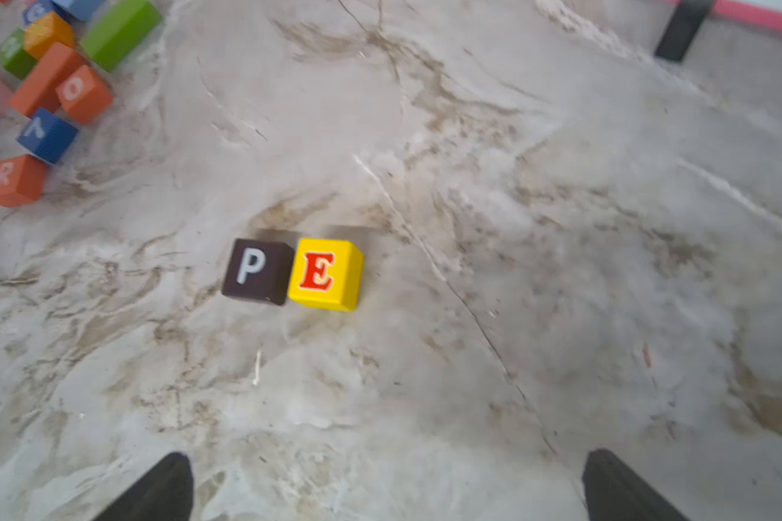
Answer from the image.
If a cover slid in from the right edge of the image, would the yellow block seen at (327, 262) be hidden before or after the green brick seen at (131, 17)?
Before
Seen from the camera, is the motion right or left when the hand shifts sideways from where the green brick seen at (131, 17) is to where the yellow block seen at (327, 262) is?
Right
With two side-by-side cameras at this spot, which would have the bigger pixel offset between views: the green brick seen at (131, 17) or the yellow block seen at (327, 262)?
The yellow block
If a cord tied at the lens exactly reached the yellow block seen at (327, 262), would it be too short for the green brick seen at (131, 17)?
Yes
